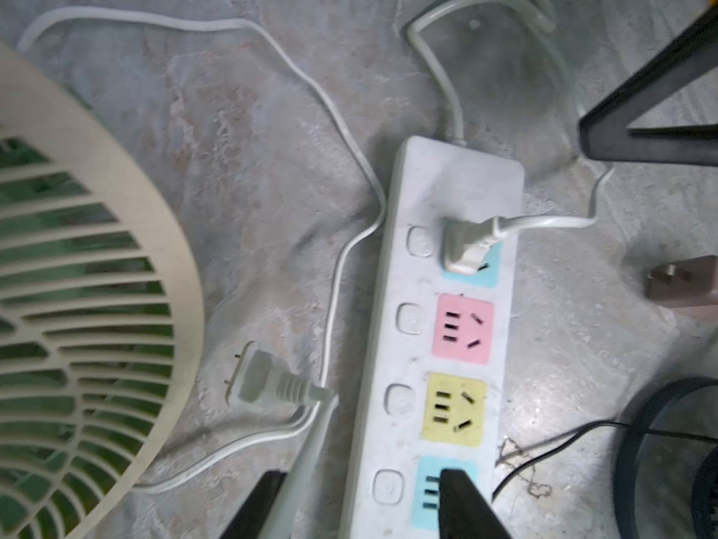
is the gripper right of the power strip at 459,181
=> No
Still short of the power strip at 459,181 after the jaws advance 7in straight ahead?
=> No
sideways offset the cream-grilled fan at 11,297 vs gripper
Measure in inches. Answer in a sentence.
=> To line the gripper up with the cream-grilled fan at 11,297, it needs to move 3.8in to the left.
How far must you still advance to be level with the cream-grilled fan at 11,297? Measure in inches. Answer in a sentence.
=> Along the gripper's pointing direction, the cream-grilled fan at 11,297 lies ahead of the fingertips by 0.8in.
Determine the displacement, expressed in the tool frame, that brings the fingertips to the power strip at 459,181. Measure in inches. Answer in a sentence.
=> The hand-frame displacement from the fingertips to the power strip at 459,181 is 2.2in to the right, 1.9in up and 5.7in forward.
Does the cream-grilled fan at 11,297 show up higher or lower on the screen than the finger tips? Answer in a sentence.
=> In the photo, the cream-grilled fan at 11,297 appears higher than the finger tips.
